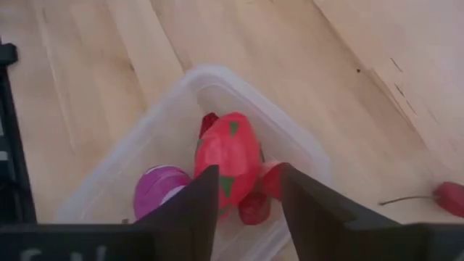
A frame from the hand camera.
How far back from the lens is the red berry at [255, 204], in cm?
It's 16.7 centimeters away.
What side-to-side motion aligns the claw with the red berry at [255, 204], in cm?
0.8 centimeters right.
